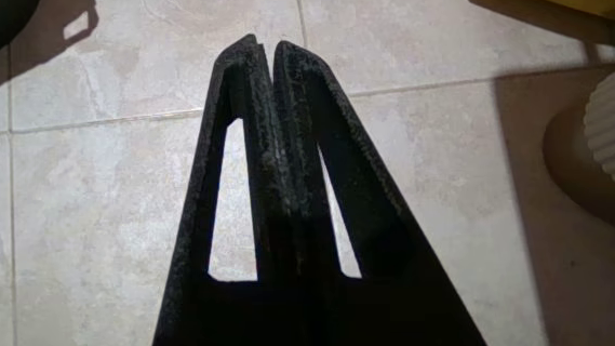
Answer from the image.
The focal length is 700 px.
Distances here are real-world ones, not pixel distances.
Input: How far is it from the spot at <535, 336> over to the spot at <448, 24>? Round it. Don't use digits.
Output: Thirty-one centimetres
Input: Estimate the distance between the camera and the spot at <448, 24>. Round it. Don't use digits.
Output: Seventy-two centimetres
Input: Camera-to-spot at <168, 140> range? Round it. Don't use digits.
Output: Sixty-eight centimetres
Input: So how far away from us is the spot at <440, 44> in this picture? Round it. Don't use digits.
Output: Seventy-two centimetres
